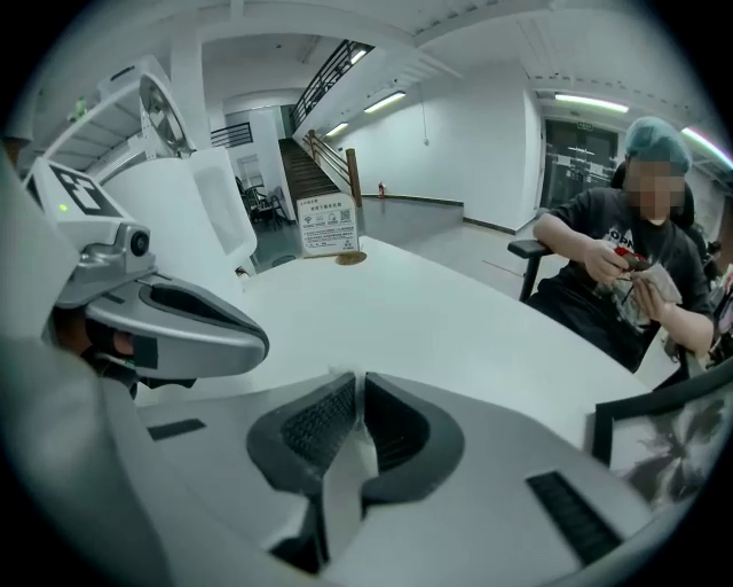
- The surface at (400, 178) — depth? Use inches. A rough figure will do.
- Approximately 145 in.
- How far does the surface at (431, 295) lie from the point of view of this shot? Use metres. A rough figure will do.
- Approximately 0.21 m.
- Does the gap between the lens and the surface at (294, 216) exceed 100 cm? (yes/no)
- Yes.
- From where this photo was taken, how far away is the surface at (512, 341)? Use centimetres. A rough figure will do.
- Approximately 14 cm.
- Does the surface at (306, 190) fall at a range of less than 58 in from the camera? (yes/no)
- No.
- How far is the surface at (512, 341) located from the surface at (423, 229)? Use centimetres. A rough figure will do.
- Approximately 277 cm.
